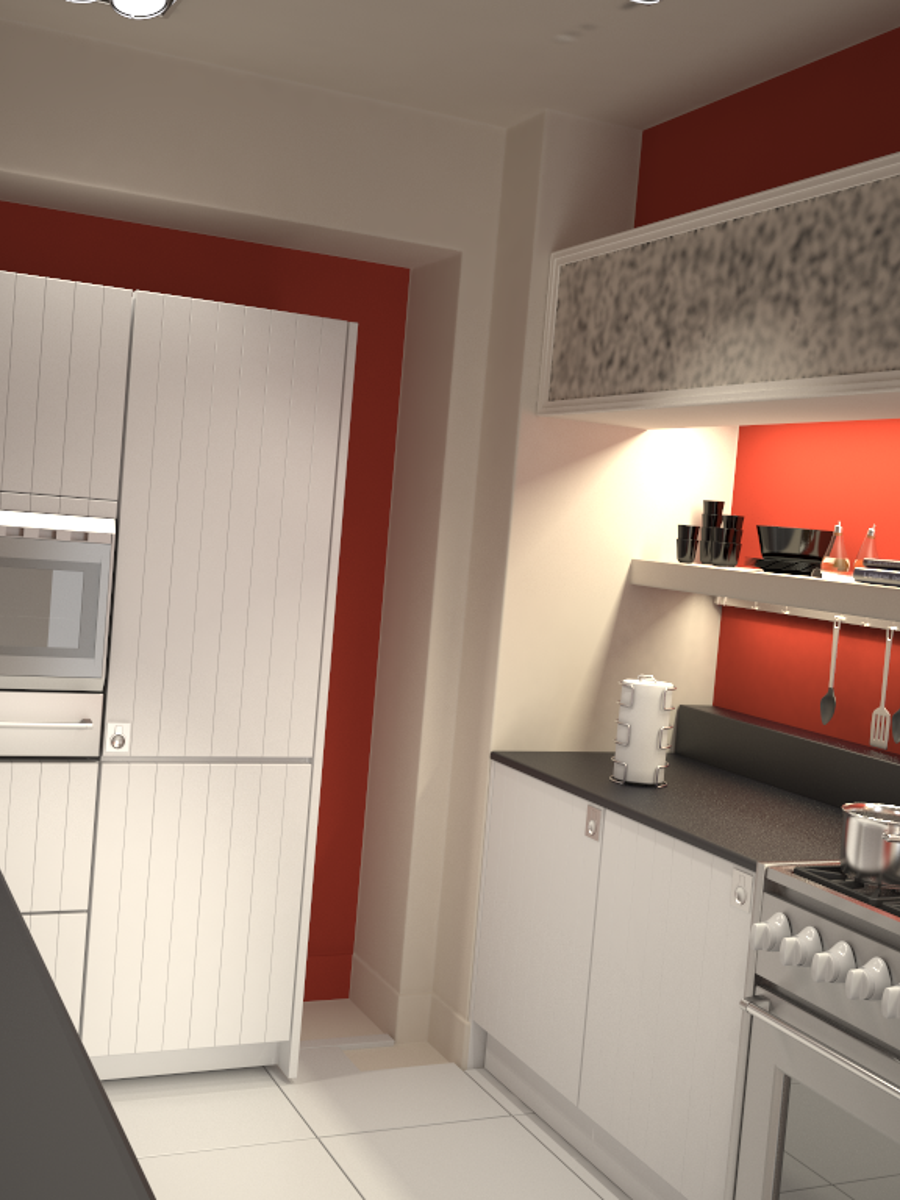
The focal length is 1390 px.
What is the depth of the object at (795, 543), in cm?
409.9
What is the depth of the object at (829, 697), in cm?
398.8
